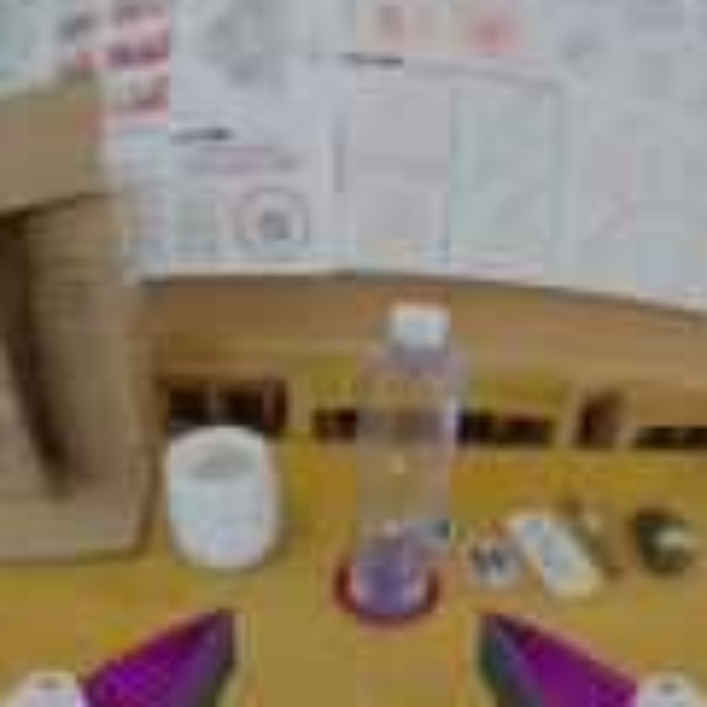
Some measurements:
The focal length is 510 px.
[INFO] point (411, 534) depth: 323 mm
[INFO] point (224, 411) depth: 671 mm
[INFO] point (446, 563) depth: 414 mm
[INFO] point (633, 49) depth: 445 mm
